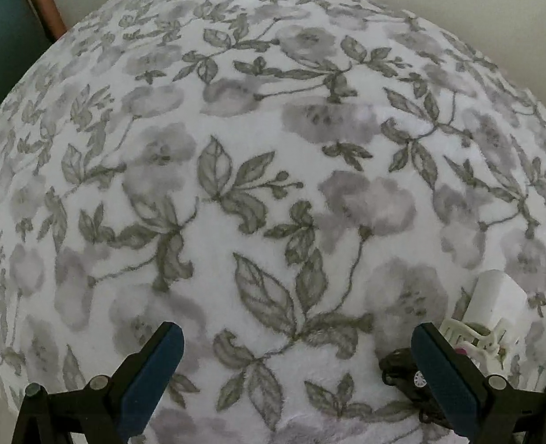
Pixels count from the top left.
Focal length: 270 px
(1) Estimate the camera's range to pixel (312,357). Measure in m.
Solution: 0.143 m from the camera.
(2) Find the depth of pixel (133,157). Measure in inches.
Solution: Depth: 7.6 in.
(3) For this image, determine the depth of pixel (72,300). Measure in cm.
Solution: It's roughly 15.7 cm from the lens.
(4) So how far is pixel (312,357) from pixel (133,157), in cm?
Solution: It's about 19.3 cm.
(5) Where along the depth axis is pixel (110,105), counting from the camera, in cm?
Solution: Roughly 21.8 cm.
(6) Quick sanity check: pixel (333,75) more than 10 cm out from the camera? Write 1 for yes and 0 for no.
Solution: 1
